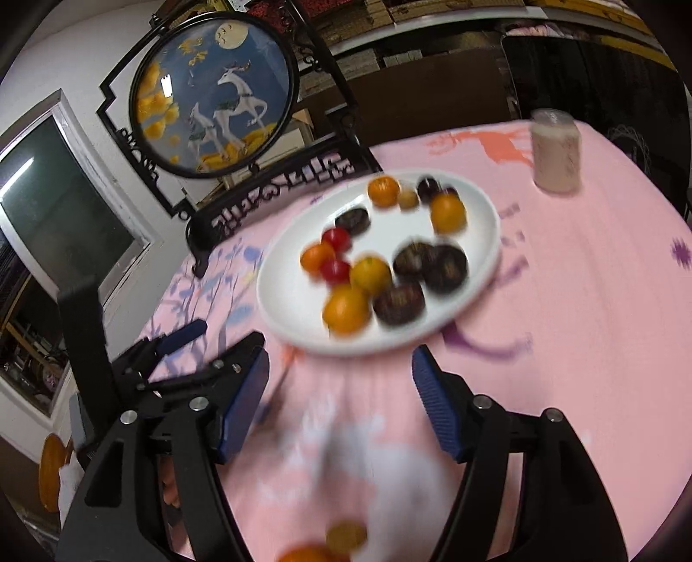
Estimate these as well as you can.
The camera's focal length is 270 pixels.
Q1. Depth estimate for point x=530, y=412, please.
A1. Its depth is about 12.0 cm.

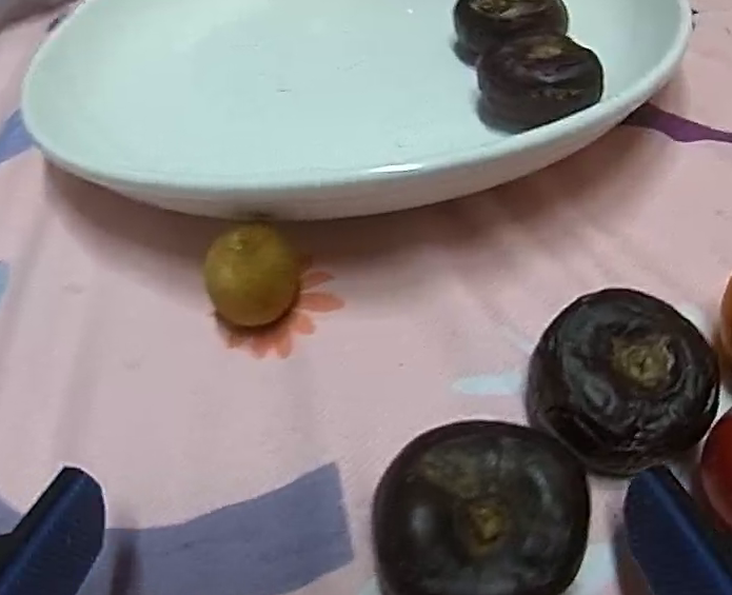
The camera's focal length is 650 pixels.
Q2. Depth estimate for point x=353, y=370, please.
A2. Its depth is about 15.1 cm.

